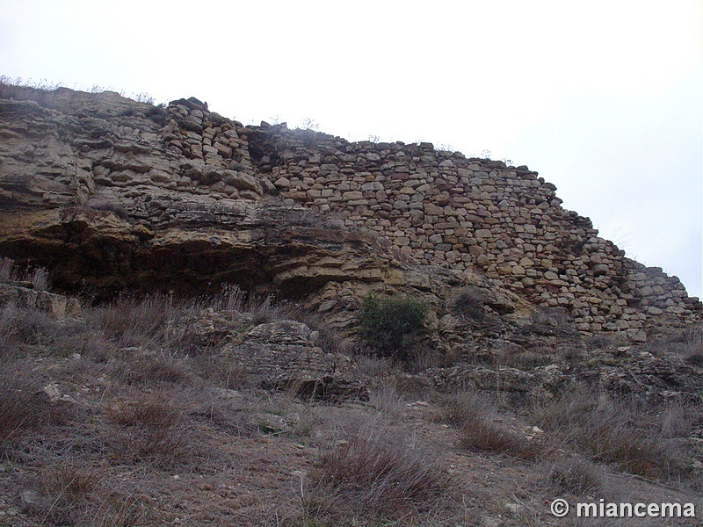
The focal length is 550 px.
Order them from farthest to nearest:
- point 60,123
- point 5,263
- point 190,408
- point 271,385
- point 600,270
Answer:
point 600,270 → point 60,123 → point 5,263 → point 271,385 → point 190,408

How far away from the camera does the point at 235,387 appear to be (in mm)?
5023

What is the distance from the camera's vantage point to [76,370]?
443 centimetres

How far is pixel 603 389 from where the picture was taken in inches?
241

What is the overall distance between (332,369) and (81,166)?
566 centimetres

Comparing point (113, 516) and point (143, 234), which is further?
point (143, 234)

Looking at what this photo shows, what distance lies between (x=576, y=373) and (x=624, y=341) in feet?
10.9

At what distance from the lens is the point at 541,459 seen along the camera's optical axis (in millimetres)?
4238

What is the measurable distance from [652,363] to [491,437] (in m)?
3.20

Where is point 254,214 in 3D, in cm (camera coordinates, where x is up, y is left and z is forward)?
(75, 150, 855)

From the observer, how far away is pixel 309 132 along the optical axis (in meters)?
11.8

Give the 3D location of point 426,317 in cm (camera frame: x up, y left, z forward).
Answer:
(-75, -105, 772)

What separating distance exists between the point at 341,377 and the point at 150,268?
3822 millimetres

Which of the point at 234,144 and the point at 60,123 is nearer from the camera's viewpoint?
the point at 60,123

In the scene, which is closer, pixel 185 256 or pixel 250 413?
pixel 250 413

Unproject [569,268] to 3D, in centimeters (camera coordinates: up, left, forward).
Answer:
(-9, -428, 1085)

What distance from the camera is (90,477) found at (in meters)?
2.71

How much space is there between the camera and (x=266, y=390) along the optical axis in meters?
5.16

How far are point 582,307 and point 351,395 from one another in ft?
21.4

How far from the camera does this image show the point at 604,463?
4.57 metres

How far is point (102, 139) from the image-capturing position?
934 cm

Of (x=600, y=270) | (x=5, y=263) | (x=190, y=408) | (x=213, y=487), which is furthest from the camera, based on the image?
(x=600, y=270)

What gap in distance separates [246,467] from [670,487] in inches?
130
